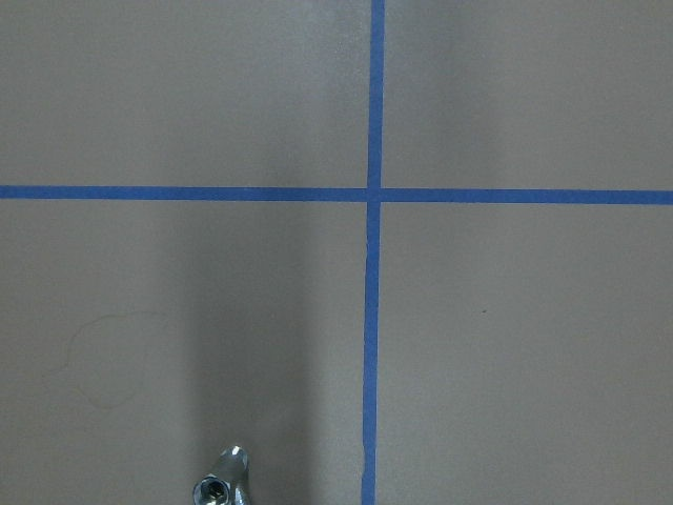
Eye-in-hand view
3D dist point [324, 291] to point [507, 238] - 5.5 inches.
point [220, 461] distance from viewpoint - 13.5 inches.
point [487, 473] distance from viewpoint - 13.9 inches.
